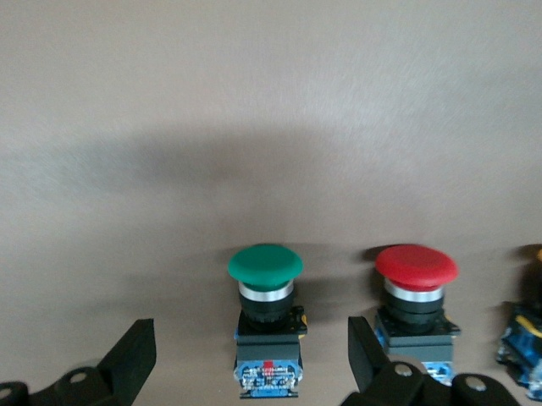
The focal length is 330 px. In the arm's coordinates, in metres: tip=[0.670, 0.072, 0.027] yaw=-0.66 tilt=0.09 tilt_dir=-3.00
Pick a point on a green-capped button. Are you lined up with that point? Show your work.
Green-capped button: pixel (267, 317)
Spot straight below the gripper: (252, 317)
Offset right in the picture ≈ 0.008 m
Offset up in the picture ≈ 0.000 m
Picture right, in the arm's axes = (cos(yaw), sin(yaw)) = (cos(-0.66), sin(-0.66)) = (0.790, -0.613)
Picture up, in the arm's axes = (-sin(yaw), cos(yaw)) = (0.613, 0.790)
Move = offset right · picture right + offset up · picture up = 0.008 · (0.790, -0.613) + 0.000 · (0.613, 0.790) = (0.006, -0.005) m
Goal = tip + move = (0.670, 0.072) + (0.006, -0.005) = (0.676, 0.067) m
Distance to move = √(0.006² + (-0.005)²) = 0.008 m
Lined up (within 0.02 m)? 0.008 < 0.02, so yes
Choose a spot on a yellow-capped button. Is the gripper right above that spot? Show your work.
Yellow-capped button: pixel (527, 339)
Spot straight below the gripper: (252, 317)
Offset right in the picture ≈ 0.146 m
Offset up in the picture ≈ -0.017 m
Picture right, in the arm's axes = (cos(yaw), sin(yaw)) = (cos(-0.66), sin(-0.66)) = (0.790, -0.613)
Picture up, in the arm's axes = (-sin(yaw), cos(yaw)) = (0.613, 0.790)
Move = offset right · picture right + offset up · picture up = 0.146 · (0.790, -0.613) + (-0.017) · (0.613, 0.790) = (0.105, -0.103) m
Goal = tip + move = (0.670, 0.072) + (0.105, -0.103) = (0.775, -0.031) m
Distance to move = √(0.105² + (-0.103)²) = 0.147 m
Lined up (within 0.02 m)? 0.147 ≥ 0.02, so no
